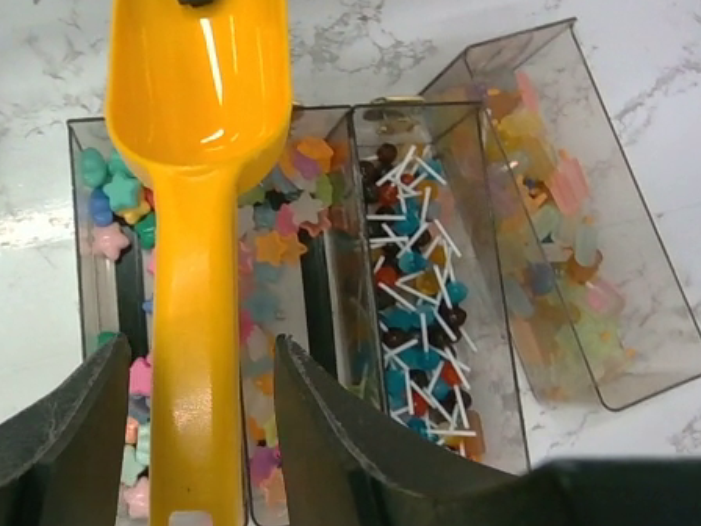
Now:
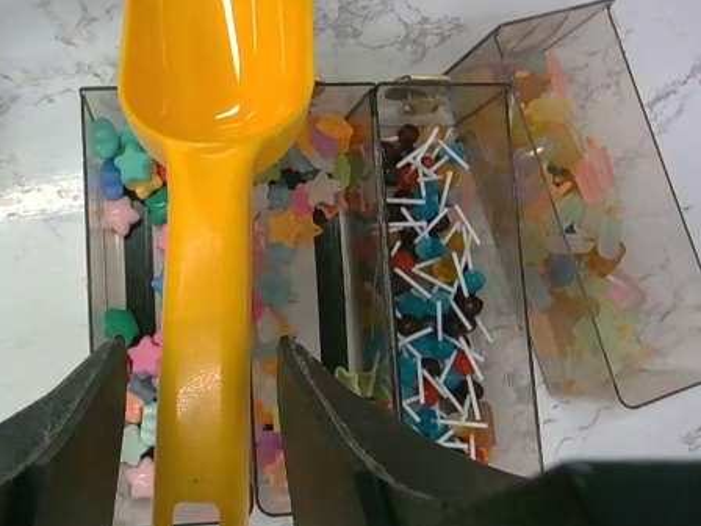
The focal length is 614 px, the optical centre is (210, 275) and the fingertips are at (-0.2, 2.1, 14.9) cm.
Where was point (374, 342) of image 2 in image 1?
[362, 354]
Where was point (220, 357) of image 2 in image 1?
[210, 370]
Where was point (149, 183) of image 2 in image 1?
[137, 209]
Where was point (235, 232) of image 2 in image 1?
[221, 250]
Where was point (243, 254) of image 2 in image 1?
[229, 271]
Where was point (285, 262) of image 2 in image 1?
[272, 280]
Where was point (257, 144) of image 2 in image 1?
[240, 165]
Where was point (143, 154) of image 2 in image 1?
[131, 180]
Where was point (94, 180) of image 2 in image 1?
[84, 208]
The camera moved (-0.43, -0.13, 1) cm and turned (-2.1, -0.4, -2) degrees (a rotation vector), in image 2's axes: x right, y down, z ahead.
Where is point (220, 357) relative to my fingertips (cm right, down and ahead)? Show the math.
Same point in image 1: (210, 370)
Lens distortion: small
Corrected for the turn = (210, 370) rotated by (2.1, 0.4, 2) degrees = (211, 347)
Parallax in y = 347 − 357 = -10 px
Pixels from centre = 347 − 275 = 72 px
Depth = (focal length × move down − pixels from centre × move ahead) / parallax = (614 × (-0.13) − 72 × 1) / (-10) = (-79.82 − 72) / (-10) = -151.82 / (-10) = 15.2 cm
Right of the camera = (x − centre x) × depth / focal length = (220 − 210) × 15.2 / 614 = 0.2 cm
Down from the camera = (y − centre y) × depth / focal length = (357 − 275) × 15.2 / 614 = 2.0 cm
From the fingertips = (right, down, depth) − fingertips = (0.2, 2.0, 15.2) − (-0.2, 2.1, 14.9) = (0.4, -0.1, 0.3) cm
Between the fingers? yes
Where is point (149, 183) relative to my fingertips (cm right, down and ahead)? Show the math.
Same point in image 1: (137, 209)
Lens distortion: small
Corrected for the turn = (137, 209) rotated by (2.1, 0.4, 2) degrees = (144, 184)
Parallax in x = 144 − 149 = -5 px, too small to triangulate
Depth by eye ≈ 36.0 cm
Right of the camera = (x − centre x) × depth / focal length = (149 − 210) × 36.0 / 614 = -3.6 cm
Down from the camera = (y − centre y) × depth / focal length = (183 − 275) × 36.0 / 614 = -5.4 cm
From the fingertips = (right, down, depth) − fingertips = (-3.6, -5.4, 36.0) − (-0.2, 2.1, 14.9) = (-3.4, -7.5, 21.1) cm
Between the fingers? no
